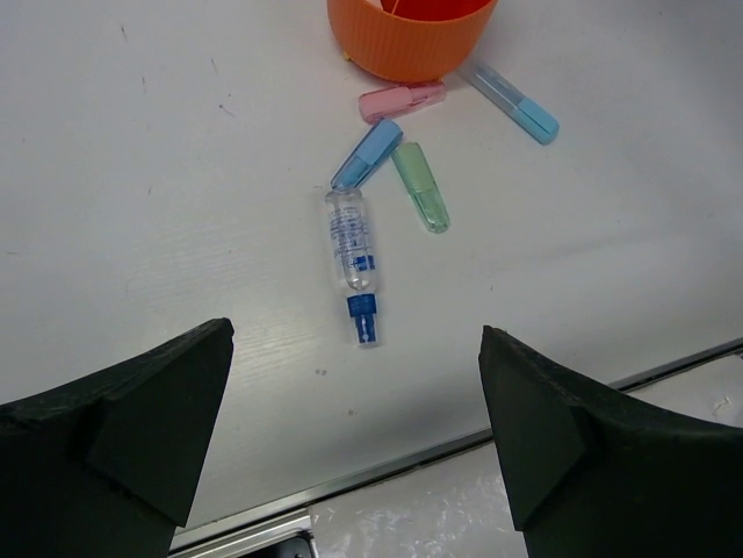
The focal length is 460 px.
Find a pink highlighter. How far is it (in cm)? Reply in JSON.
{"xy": [401, 99], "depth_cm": 41.8}
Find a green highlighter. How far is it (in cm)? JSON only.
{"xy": [409, 157], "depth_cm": 40.6}
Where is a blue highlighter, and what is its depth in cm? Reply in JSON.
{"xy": [540, 124], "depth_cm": 42.3}
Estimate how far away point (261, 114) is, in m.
0.41
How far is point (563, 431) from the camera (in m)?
0.08
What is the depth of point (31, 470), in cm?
6.3
